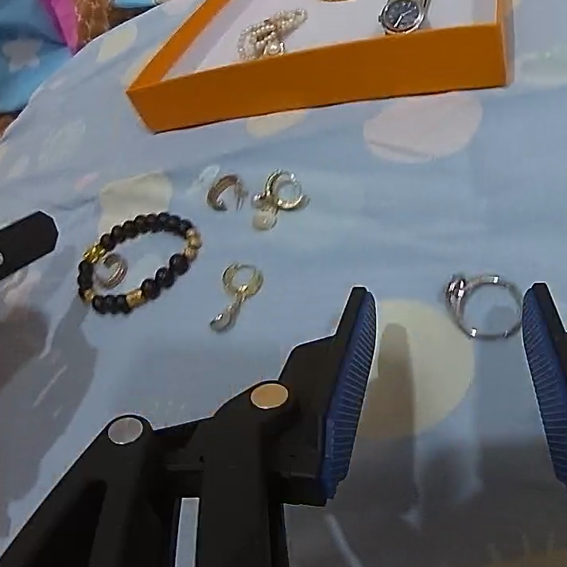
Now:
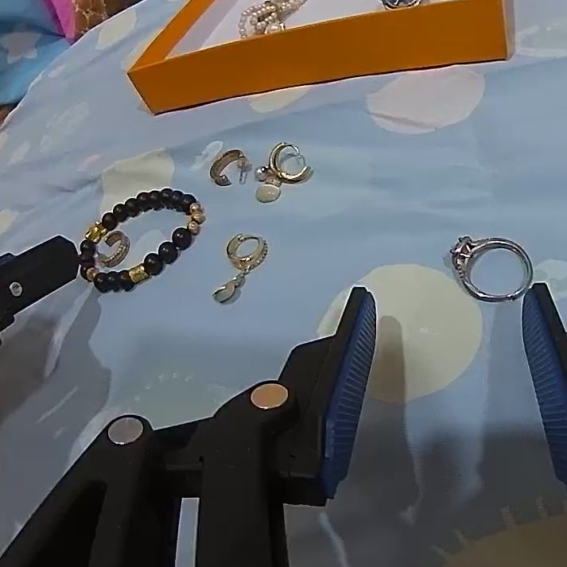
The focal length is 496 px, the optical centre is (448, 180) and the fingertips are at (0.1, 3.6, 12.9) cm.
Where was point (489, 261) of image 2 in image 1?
[482, 298]
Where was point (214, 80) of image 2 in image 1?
[211, 102]
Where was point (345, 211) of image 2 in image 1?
[339, 242]
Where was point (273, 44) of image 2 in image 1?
[270, 67]
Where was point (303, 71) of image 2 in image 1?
[300, 94]
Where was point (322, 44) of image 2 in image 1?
[320, 67]
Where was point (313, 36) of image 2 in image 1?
[311, 60]
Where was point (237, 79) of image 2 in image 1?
[234, 101]
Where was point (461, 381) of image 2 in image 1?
[454, 415]
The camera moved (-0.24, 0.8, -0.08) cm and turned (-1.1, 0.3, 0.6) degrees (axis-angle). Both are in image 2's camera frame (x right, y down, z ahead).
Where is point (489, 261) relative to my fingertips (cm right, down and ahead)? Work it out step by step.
Match in image 1: (482, 298)
Lens distortion: small
Without the rotation = (482, 298) rotated by (1.1, -0.3, -0.6) degrees = (480, 288)
Parallax in y = 288 − 261 = 27 px
Pixels from centre = 288 − 180 = 108 px
Depth = (focal length × move down − pixels from centre × move ahead) / parallax = (496 × 0.8 − 108 × (-0.08)) / 27 = (396.8 − (-8.64)) / 27 = 405.44 / 27 = 15.0 cm
Right of the camera = (x − centre x) × depth / focal length = (489 − 448) × 15.0 / 496 = 1.2 cm
Down from the camera = (y − centre y) × depth / focal length = (261 − 180) × 15.0 / 496 = 2.4 cm
Offset = (right, down, depth) − fingertips = (1.2, 2.4, 15.0) − (0.1, 3.6, 12.9) = (1.1, -1.2, 2.1) cm
Between the fingers? no
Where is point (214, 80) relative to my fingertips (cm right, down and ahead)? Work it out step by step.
Match in image 1: (211, 102)
Lens distortion: too large to triangulate
Depth by eye ≈ 23.1 cm
Right of the camera ≈ -12.0 cm
Down from the camera ≈ -5.2 cm
Offset = (right, down, depth) − fingertips = (-12.0, -5.2, 23.1) − (0.1, 3.6, 12.9) = (-12.1, -8.8, 10.2) cm
Between the fingers? no
